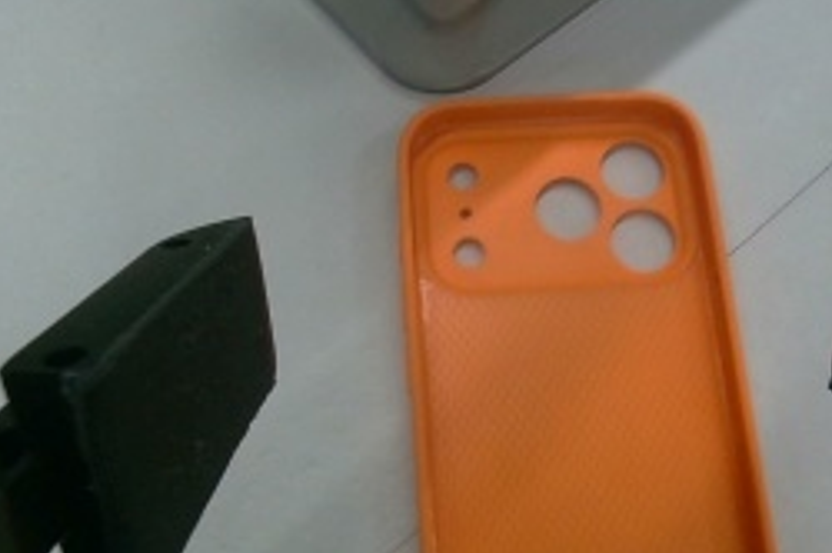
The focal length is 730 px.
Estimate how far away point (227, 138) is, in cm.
18.3
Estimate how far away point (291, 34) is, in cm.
19.2
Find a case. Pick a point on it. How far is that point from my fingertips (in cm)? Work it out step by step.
Where the fingertips would meet: pixel (537, 292), depth ≈ 10.8 cm
Case: pixel (584, 408), depth ≈ 16.8 cm
Ahead = object depth - fingertip depth = 16.8 - 10.8 = 6.0 cm
Right of the fingertips ≈ 1.3 cm
Down from the fingertips ≈ 2.4 cm
Total distance = √(ahead² + right² + down²) = √(6.0² + 1.3² + 2.4²) = 6.6 cm
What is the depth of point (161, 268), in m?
0.083
